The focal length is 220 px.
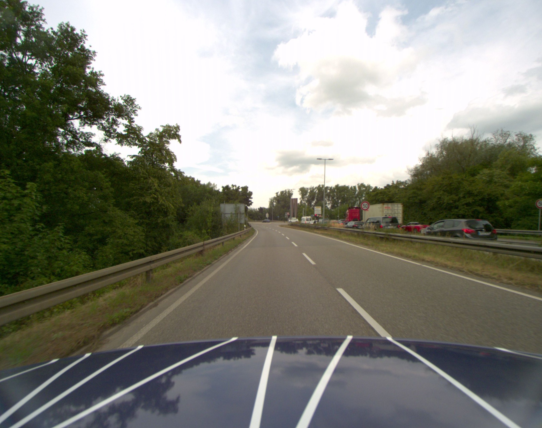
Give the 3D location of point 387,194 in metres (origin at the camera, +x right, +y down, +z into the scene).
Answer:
(31.00, -5.04, 59.08)

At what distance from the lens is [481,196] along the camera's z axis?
1072 inches

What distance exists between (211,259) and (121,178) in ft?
48.5

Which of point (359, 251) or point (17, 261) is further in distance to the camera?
point (359, 251)

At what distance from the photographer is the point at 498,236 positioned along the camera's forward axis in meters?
10.7

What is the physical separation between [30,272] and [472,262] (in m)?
13.9

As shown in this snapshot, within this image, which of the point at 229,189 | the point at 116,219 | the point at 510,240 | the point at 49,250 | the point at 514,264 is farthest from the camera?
the point at 229,189

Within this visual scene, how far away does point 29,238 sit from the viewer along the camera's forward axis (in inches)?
294

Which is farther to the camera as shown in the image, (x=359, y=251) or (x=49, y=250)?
(x=359, y=251)

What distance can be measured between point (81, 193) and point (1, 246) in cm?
874

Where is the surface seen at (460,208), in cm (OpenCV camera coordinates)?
(2422, -67, 2822)

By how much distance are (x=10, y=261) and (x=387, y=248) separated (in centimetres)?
1452

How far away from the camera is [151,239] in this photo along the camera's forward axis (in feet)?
65.7

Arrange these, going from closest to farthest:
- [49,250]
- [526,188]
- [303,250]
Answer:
[49,250] → [303,250] → [526,188]

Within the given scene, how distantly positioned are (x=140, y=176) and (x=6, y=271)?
14.3 meters

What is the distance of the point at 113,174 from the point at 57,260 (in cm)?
1396

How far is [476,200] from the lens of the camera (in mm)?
27383

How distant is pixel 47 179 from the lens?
42.6 ft

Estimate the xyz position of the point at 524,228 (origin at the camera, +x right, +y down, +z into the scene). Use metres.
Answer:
(24.73, 1.46, 21.34)

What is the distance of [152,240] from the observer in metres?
19.1

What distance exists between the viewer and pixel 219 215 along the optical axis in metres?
23.8

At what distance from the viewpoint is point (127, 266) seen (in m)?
17.2

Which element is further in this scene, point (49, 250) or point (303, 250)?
point (303, 250)
